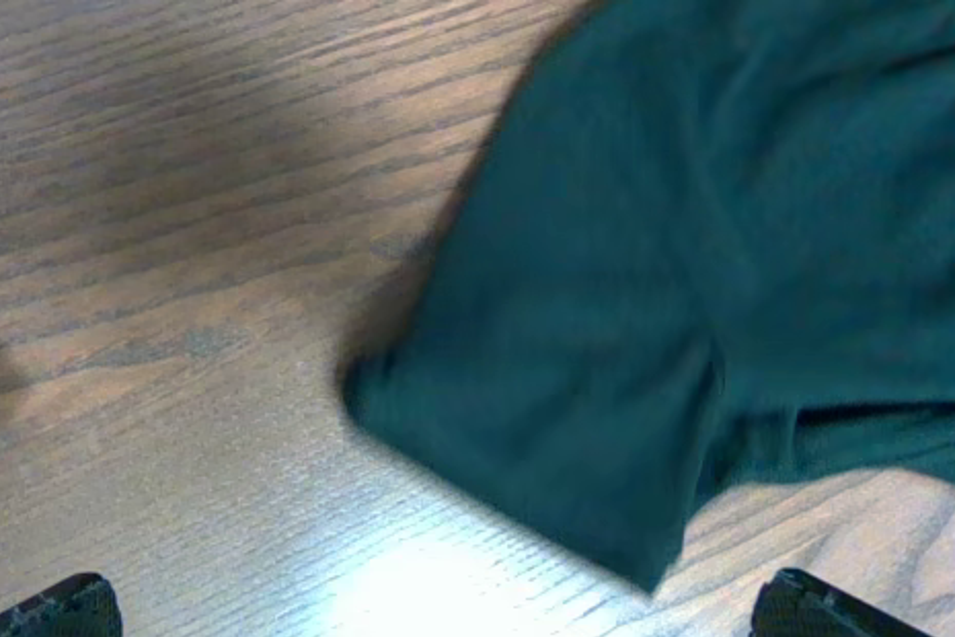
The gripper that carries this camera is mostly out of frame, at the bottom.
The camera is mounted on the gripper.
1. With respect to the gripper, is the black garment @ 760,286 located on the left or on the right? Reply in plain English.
Right!
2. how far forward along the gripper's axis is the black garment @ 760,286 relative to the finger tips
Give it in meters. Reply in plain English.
About 0.204 m along the axis.
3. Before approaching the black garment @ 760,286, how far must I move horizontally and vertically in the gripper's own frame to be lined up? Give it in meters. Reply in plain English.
It's 0.140 m right and 0.022 m down.
